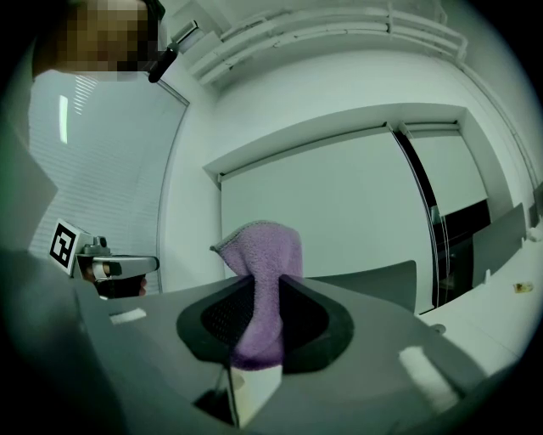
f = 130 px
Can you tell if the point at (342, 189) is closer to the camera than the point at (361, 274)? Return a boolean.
False
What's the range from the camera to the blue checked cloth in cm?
No blue checked cloth in view
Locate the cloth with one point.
(264, 290)
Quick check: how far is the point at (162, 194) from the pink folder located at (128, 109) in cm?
No pink folder visible
